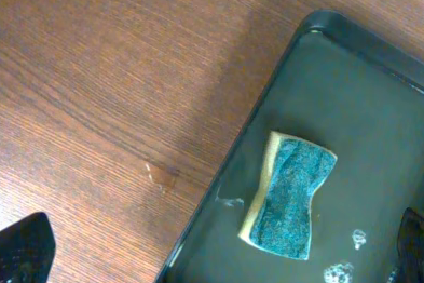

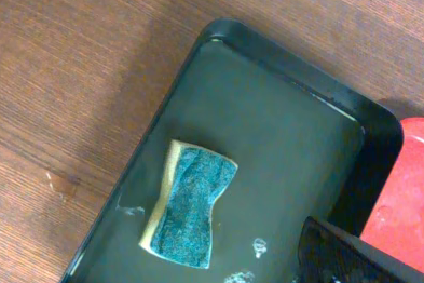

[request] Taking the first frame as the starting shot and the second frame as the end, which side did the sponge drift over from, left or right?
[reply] right
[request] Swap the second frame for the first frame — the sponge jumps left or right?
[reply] right
